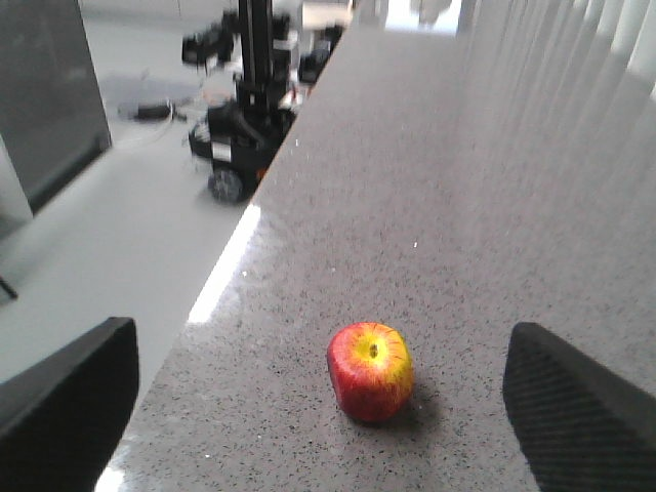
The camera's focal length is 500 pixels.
> depth from camera for the apple at (370, 361)
Give it in cm. Roughly is fine. Leave out the unit.
39
> Grasp planning: width of the apple at (370, 361)? Give it in cm. Roughly is fine. Leave out the unit.
6
